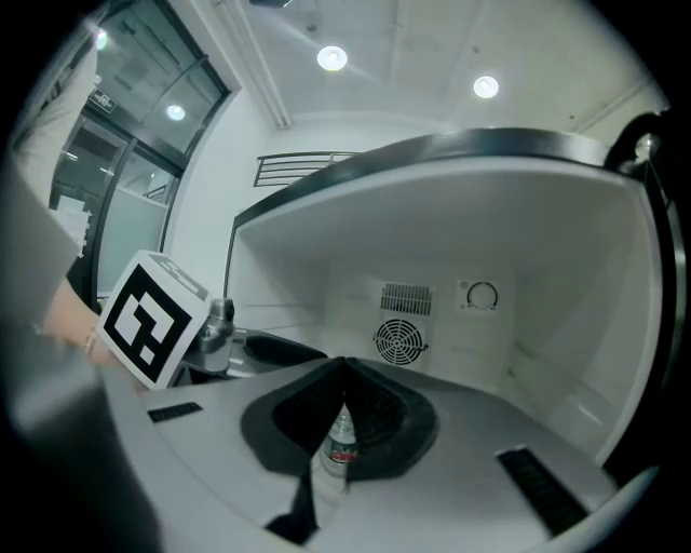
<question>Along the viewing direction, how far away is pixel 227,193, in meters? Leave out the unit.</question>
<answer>2.310</answer>
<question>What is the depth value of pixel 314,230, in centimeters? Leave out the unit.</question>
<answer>16.2</answer>
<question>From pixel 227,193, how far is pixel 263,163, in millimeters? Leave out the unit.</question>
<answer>1171</answer>
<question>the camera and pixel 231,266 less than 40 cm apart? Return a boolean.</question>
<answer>true</answer>
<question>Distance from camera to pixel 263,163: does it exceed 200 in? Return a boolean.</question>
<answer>false</answer>
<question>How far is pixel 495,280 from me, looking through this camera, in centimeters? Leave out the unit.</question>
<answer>18.6</answer>
